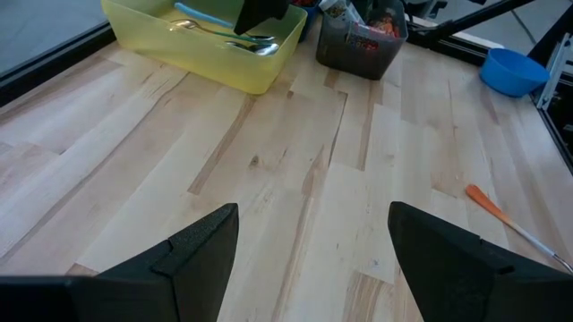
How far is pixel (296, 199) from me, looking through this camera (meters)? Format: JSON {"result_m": 0.311}
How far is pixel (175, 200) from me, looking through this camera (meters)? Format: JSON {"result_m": 0.281}
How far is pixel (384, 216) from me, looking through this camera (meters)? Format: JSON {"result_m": 0.317}
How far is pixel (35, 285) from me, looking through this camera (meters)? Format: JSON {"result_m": 0.036}
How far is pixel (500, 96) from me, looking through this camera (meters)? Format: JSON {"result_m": 0.560}
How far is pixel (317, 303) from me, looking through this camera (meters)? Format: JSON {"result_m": 0.245}
